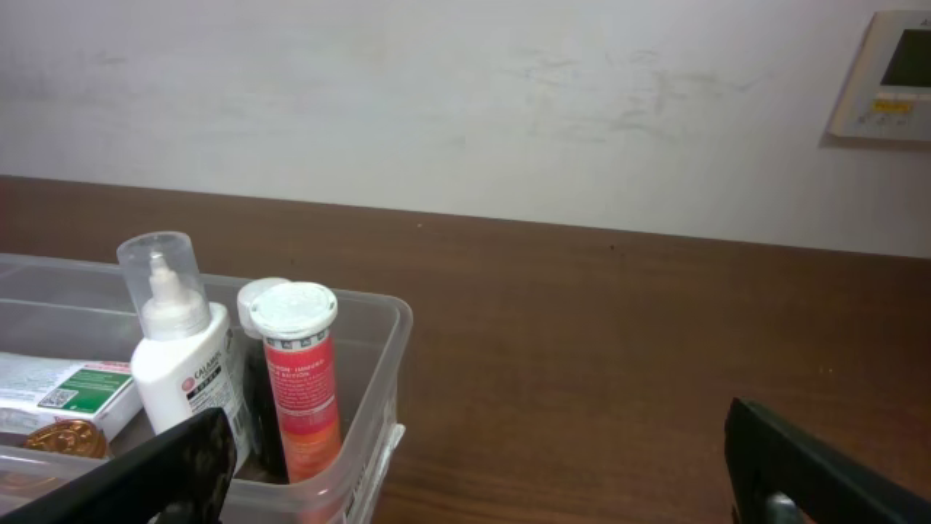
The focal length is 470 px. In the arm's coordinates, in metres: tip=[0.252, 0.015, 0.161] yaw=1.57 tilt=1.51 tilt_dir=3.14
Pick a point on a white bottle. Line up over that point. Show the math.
White bottle: at (185, 363)
Spot straight below the gripper: below the picture
Offset right in the picture ≈ -0.130 m
Offset up in the picture ≈ 0.108 m
Picture right, in the arm's axes = (cos(yaw), sin(yaw)) = (cos(1.57), sin(1.57)) = (0.001, 1.000)
Picture up, in the arm's axes = (-sin(yaw), cos(yaw)) = (-1.000, 0.001)
Move = offset right × picture right + offset up × picture up = -0.130 × (0.001, 1.000) + 0.108 × (-1.000, 0.001) = (-0.108, -0.130) m
Target = tip + move = (0.252, 0.015) + (-0.108, -0.130) = (0.144, -0.115) m
Length of the move = √((-0.108)² + (-0.130)²) = 0.169 m
Lined up to begin with (within 0.02 m)? 0.169 ≥ 0.02, so no
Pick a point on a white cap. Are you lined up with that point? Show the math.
White cap: at (296, 307)
Spot straight below the gripper: below the picture
Offset right in the picture ≈ -0.066 m
Offset up in the picture ≈ 0.092 m
Picture right, in the arm's axes = (cos(yaw), sin(yaw)) = (cos(1.57), sin(1.57)) = (0.001, 1.000)
Picture up, in the arm's axes = (-sin(yaw), cos(yaw)) = (-1.000, 0.001)
Move = offset right × picture right + offset up × picture up = -0.066 × (0.001, 1.000) + 0.092 × (-1.000, 0.001) = (-0.092, -0.066) m
Target = tip + move = (0.252, 0.015) + (-0.092, -0.066) = (0.160, -0.051) m
Length of the move = √((-0.092)² + (-0.066)²) = 0.113 m
Lined up (within 0.02 m)? 0.113 ≥ 0.02, so no
